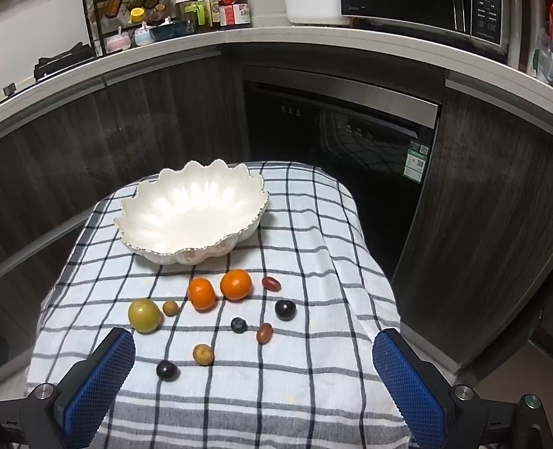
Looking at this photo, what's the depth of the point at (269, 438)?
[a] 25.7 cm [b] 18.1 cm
a
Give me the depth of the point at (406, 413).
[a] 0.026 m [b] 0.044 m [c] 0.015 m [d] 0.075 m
d
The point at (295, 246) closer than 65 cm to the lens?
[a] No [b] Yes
b
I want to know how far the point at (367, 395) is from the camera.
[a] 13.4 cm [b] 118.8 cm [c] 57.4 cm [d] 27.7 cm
d
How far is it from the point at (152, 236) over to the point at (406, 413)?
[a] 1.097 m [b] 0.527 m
b
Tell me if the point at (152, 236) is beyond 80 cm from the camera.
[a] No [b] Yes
a
